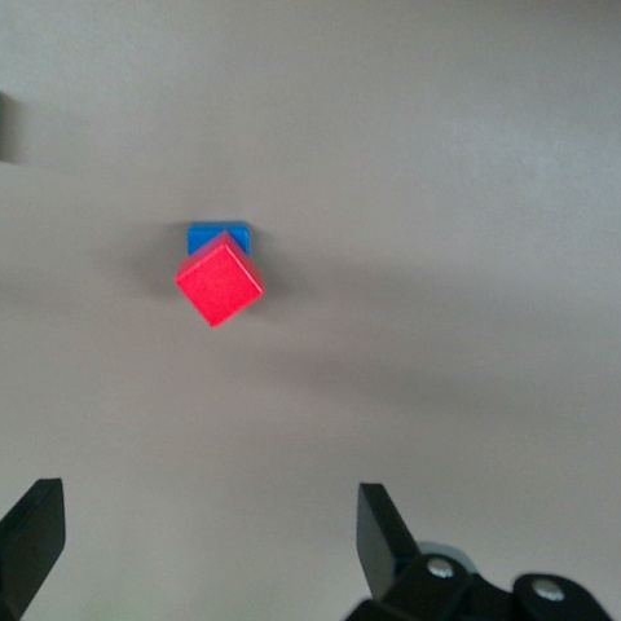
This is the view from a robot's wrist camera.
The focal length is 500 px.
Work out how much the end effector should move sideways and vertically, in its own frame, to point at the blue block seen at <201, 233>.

Move the gripper 25 mm to the left and 95 mm up.

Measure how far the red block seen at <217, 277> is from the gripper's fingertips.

That's about 219 mm.

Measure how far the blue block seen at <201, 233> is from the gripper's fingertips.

That's about 271 mm.

